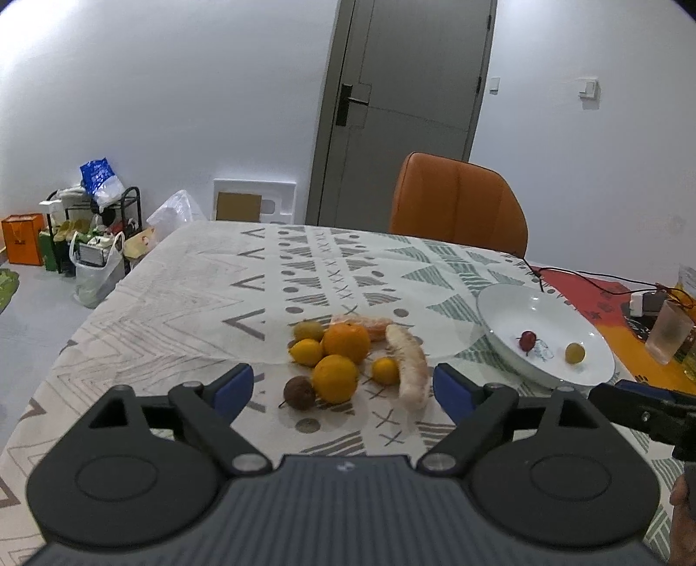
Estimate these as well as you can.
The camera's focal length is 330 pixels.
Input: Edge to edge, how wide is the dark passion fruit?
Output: Just about 1.0 in.
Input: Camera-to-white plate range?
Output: 15.4 in.
